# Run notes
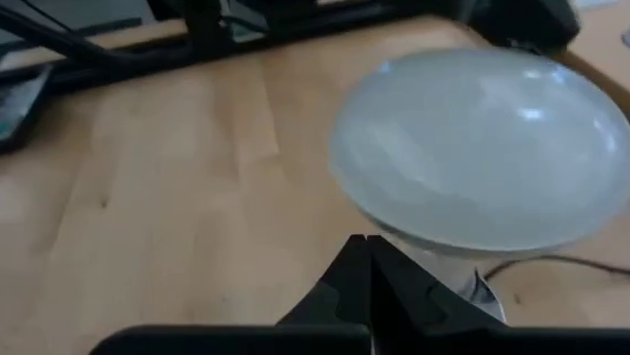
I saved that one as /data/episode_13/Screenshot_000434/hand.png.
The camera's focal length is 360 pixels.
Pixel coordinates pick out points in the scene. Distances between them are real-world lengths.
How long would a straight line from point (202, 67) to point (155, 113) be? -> approx. 10.5 centimetres
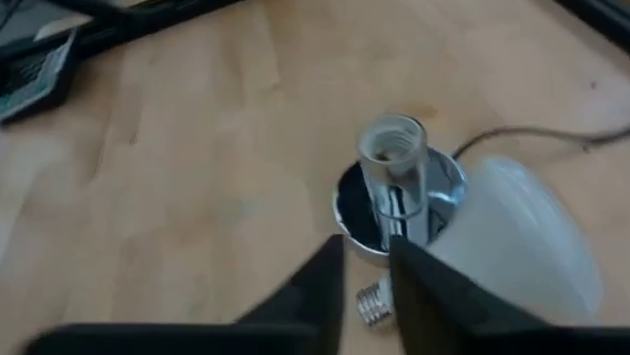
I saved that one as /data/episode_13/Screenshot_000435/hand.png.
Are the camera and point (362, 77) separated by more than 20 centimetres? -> yes
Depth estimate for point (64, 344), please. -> approx. 3.7 centimetres
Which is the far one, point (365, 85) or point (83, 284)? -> point (365, 85)
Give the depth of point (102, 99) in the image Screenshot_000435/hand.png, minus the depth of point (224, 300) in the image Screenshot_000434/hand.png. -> 20.9 centimetres
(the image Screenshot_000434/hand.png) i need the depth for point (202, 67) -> approx. 51.2 centimetres
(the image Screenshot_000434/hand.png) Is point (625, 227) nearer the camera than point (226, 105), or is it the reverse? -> point (625, 227)
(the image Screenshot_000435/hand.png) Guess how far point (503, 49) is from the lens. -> approx. 34.1 centimetres
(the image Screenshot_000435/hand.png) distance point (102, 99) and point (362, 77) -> approx. 33.8 centimetres
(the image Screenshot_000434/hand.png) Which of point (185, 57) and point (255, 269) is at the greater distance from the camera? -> point (185, 57)
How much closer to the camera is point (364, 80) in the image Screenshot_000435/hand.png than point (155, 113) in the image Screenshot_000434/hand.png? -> 8.3 centimetres
